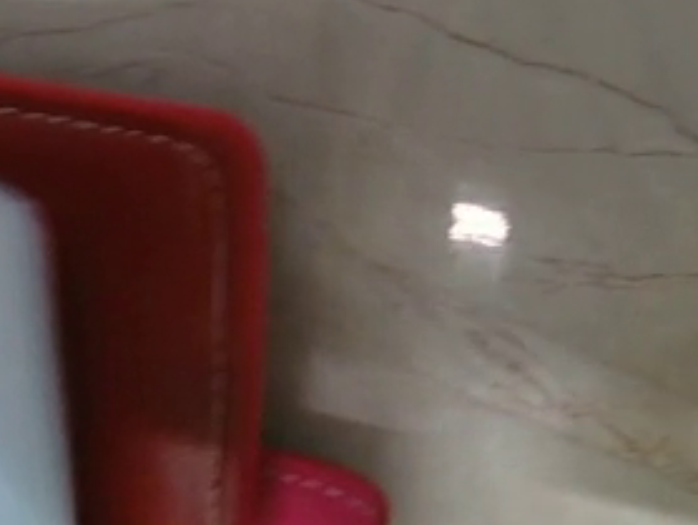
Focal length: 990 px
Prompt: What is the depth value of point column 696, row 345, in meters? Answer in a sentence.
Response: In this image, the depth of point column 696, row 345 is roughly 0.097 m.

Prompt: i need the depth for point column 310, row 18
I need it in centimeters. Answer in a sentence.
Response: Point column 310, row 18 appears at a camera distance of 9.2 cm.

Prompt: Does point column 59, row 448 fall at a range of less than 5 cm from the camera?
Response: no

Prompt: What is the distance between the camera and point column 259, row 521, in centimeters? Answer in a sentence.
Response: Point column 259, row 521 has a depth from the camera of 11.6 cm.

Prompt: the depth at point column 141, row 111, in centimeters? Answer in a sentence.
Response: Point column 141, row 111 has a depth from the camera of 9.6 cm.

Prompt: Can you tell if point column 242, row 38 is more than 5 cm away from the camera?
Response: yes

